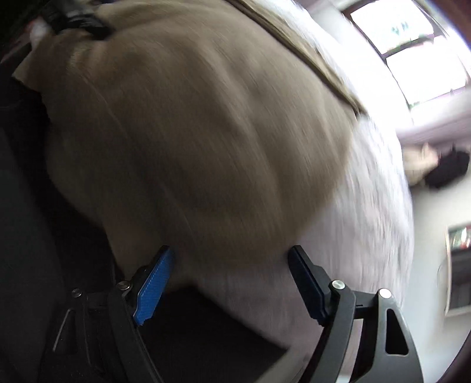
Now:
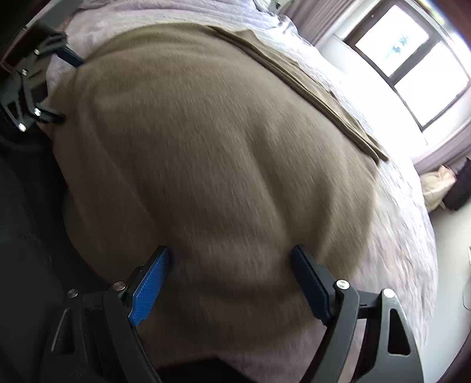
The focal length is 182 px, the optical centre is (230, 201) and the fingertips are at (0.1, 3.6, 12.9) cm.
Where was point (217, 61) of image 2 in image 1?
[206, 10]
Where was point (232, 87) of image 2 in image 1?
[218, 28]
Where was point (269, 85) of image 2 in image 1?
[254, 32]
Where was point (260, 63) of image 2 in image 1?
[249, 16]
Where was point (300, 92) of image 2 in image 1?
[284, 43]
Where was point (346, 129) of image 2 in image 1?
[327, 79]
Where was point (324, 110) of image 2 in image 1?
[307, 61]
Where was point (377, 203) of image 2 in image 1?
[356, 153]
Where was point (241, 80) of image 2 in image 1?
[227, 24]
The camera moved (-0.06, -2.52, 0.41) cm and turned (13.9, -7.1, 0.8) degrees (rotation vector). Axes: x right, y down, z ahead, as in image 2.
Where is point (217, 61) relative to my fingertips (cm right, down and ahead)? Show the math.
In image 1: (206, 10)
Lens distortion: too large to triangulate
Estimated depth ≈ 15.2 cm
Right of the camera ≈ -1.4 cm
Down from the camera ≈ -15.0 cm
From the fingertips = (right, down, depth) - fingertips = (-1.4, -15.0, 15.2) - (0.1, 3.6, 12.9) = (-1.5, -18.6, 2.3) cm
Is that point where the fingertips would close? no
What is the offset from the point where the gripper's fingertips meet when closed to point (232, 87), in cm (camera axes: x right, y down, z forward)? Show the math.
In image 1: (218, 28)
Lens distortion: too large to triangulate
Estimated depth ≈ 13.6 cm
Right of the camera ≈ 0.2 cm
Down from the camera ≈ -9.9 cm
From the fingertips = (right, down, depth) - fingertips = (0.2, -9.9, 13.6) - (0.1, 3.6, 12.9) = (0.1, -13.5, 0.7) cm
Is that point where the fingertips would close? no
